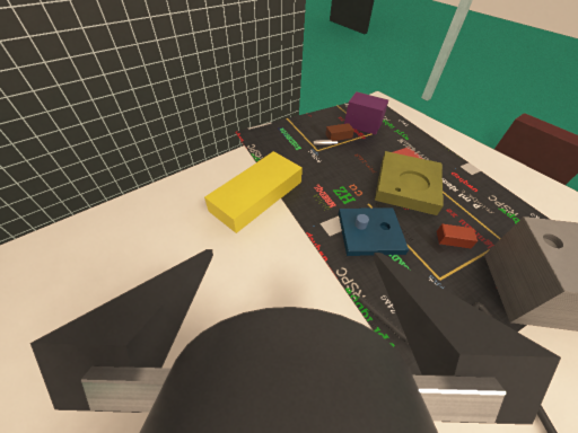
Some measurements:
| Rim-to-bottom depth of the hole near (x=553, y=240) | 0.7 cm |
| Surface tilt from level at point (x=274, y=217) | 0° |
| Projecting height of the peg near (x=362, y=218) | 1.3 cm |
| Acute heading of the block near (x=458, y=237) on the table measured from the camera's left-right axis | 9° |
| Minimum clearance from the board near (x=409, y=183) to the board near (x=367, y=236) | 1.7 cm |
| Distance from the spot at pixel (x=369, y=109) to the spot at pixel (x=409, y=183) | 16.0 cm |
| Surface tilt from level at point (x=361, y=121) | 90° |
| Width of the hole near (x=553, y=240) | 1.7 cm |
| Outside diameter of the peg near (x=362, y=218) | 1.5 cm |
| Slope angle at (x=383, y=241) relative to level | 0° |
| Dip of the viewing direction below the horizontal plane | 50° |
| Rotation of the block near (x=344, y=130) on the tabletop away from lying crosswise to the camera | 17° |
